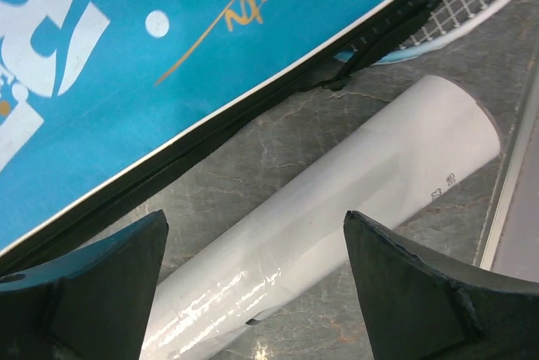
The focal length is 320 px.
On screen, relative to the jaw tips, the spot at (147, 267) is lower.
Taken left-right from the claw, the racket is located 13.5 centimeters to the right.
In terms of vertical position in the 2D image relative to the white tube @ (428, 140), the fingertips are further down.
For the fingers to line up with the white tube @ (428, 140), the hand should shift 10.5 centimeters to the right.
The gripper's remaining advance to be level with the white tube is 6.2 centimeters.
